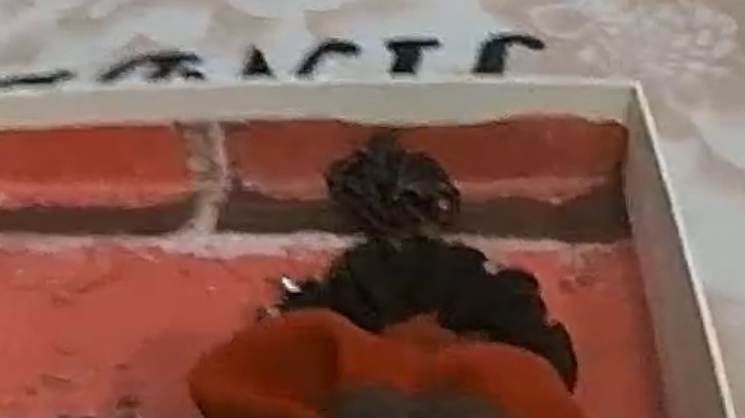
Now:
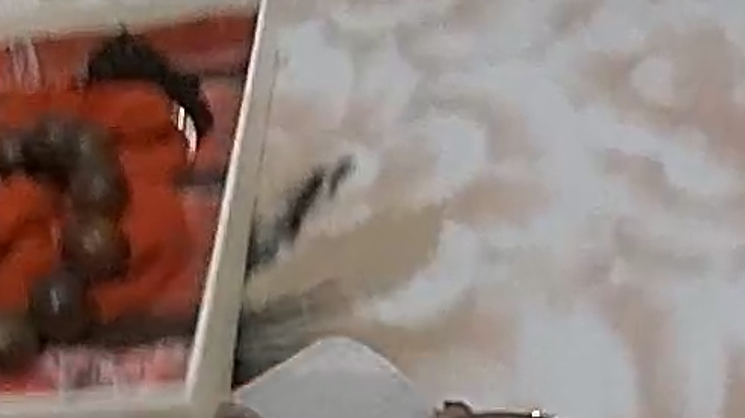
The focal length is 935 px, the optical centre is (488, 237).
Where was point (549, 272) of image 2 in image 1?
out of view
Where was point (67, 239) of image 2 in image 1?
out of view
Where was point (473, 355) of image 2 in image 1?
out of view
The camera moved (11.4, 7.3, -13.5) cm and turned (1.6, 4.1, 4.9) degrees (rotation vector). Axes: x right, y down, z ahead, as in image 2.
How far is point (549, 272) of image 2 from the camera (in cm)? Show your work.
Same point in image 1: out of view, so can't triangulate
Depth by eye ≈ 27.1 cm
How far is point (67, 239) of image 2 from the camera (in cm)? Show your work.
Same point in image 1: out of view, so can't triangulate
Depth by eye ≈ 24.8 cm
